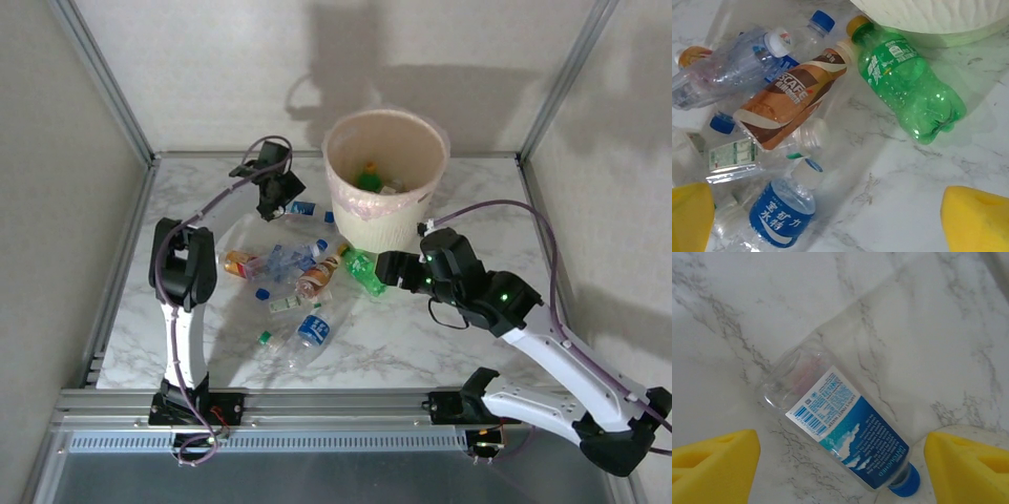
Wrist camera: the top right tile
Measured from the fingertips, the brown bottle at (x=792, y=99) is 22.9 cm away.
